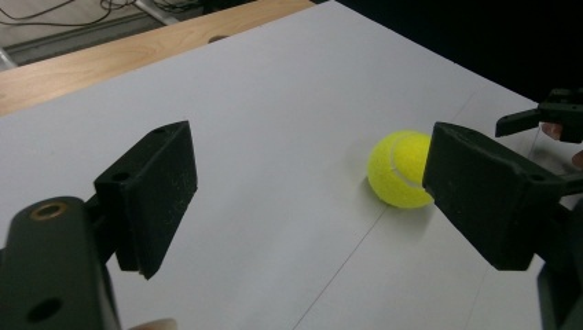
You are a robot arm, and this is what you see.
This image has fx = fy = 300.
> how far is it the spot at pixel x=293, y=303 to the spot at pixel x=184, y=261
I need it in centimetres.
about 8.1 centimetres
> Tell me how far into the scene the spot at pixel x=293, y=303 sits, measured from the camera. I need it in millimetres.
about 203 millimetres
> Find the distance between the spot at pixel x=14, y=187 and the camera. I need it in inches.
about 8.8 inches
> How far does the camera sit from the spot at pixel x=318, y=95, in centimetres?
about 36.0 centimetres
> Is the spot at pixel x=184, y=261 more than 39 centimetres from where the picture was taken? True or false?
false
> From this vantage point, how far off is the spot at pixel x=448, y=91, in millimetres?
about 426 millimetres
